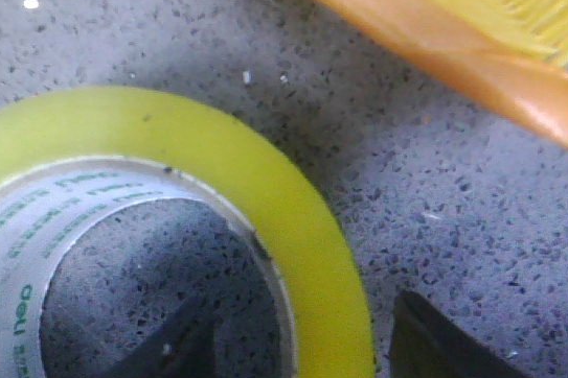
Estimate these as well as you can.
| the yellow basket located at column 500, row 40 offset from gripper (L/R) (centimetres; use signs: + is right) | +3.4 |
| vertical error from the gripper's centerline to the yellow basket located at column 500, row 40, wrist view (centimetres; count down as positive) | -6.8 |
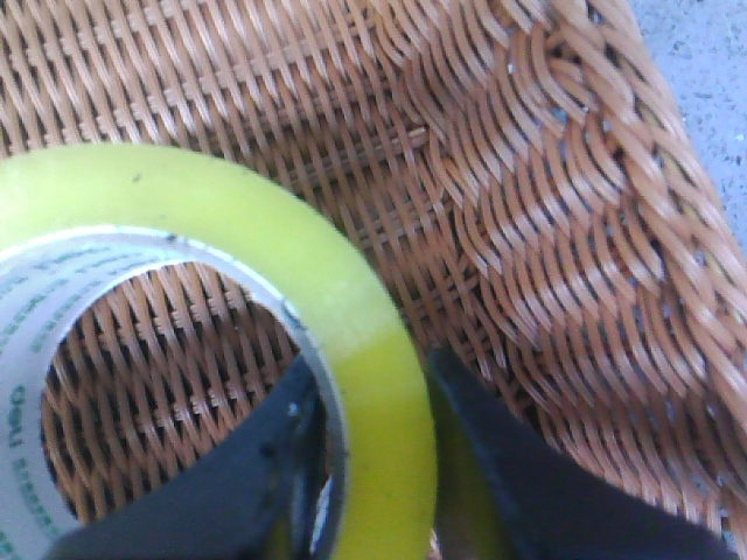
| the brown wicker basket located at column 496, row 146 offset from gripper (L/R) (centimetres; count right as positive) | +3.3 |
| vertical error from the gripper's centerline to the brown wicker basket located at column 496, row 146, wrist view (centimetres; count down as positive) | -4.6 |
